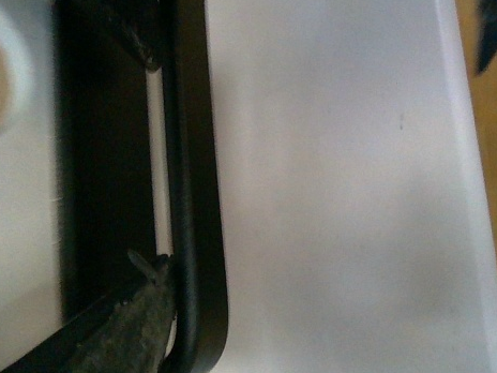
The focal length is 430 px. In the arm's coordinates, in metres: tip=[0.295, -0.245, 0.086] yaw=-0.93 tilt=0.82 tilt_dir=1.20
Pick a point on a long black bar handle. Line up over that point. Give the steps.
Long black bar handle: pixel (181, 175)
Going straight down, the gripper lands at: (458, 267)
Error right in the picture ≈ -0.028 m
Error up in the picture ≈ 0.023 m
Picture right, in the arm's axes = (cos(yaw), sin(yaw)) = (cos(-0.93), sin(-0.93)) = (0.598, -0.802)
Picture up, in the arm's axes = (-sin(yaw), cos(yaw)) = (0.802, 0.598)
Move = error right * picture right + error up * picture up = -0.028 * (0.598, -0.802) + 0.023 * (0.802, 0.598) = (0.002, 0.036) m
New position = tip + move = (0.295, -0.245) + (0.002, 0.036) = (0.297, -0.209) m
Length of the move = sqrt(0.002^2 + 0.036^2) = 0.036 m
Lined up already (within 0.02 m)? 0.036 >= 0.02, so no
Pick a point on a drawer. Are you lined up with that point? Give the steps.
Drawer: pixel (333, 143)
Going straight down, the gripper lands at: (458, 267)
Error right in the picture ≈ -0.070 m
Error up in the picture ≈ 0.073 m
Picture right, in the arm's axes = (cos(yaw), sin(yaw)) = (cos(-0.93), sin(-0.93)) = (0.598, -0.802)
Picture up, in the arm's axes = (-sin(yaw), cos(yaw)) = (0.802, 0.598)
Move = error right * picture right + error up * picture up = -0.070 * (0.598, -0.802) + 0.073 * (0.802, 0.598) = (0.017, 0.100) m
New position = tip + move = (0.295, -0.245) + (0.017, 0.100) = (0.312, -0.145) m
Length of the move = sqrt(0.017^2 + 0.100^2) = 0.101 m
Lined up (within 0.02 m)? 0.101 >= 0.02, so no
